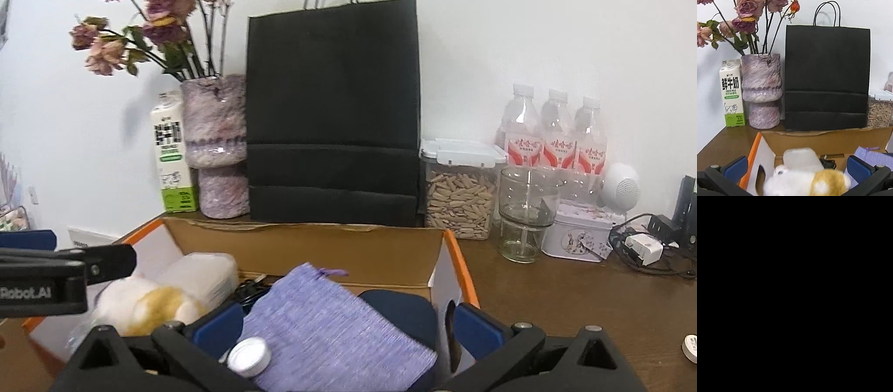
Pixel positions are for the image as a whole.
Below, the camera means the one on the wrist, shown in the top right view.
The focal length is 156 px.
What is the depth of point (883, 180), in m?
0.076
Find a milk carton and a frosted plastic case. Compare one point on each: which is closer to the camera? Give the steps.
Milk carton: at (732, 95), depth ≈ 49.2 cm
Frosted plastic case: at (801, 160), depth ≈ 27.6 cm
Comparison: 27.6 < 49.2
Closer to the camera: frosted plastic case
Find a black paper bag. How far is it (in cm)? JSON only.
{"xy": [827, 77], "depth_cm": 44.0}
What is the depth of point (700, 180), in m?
0.078
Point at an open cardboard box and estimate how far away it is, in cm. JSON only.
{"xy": [830, 140], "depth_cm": 34.3}
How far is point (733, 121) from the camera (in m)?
0.523
